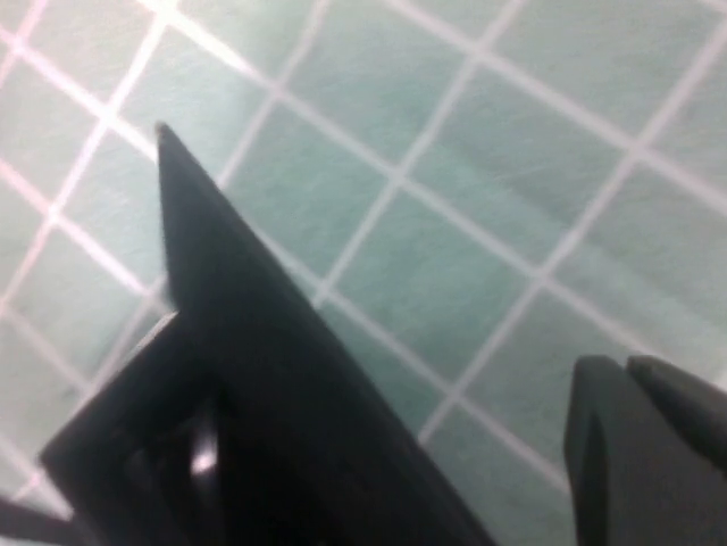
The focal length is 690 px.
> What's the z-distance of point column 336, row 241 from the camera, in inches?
From where the picture was taken, point column 336, row 241 is about 7.8 inches away.
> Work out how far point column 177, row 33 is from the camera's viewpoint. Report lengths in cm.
Point column 177, row 33 appears at a camera distance of 21.9 centimeters.
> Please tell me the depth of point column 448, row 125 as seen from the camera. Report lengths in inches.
Point column 448, row 125 is at a depth of 7.4 inches.
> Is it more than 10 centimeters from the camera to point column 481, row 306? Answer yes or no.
Yes.
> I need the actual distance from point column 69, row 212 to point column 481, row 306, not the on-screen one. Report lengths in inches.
Point column 69, row 212 and point column 481, row 306 are 5.6 inches apart.
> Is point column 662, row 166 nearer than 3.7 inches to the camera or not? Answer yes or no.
No.
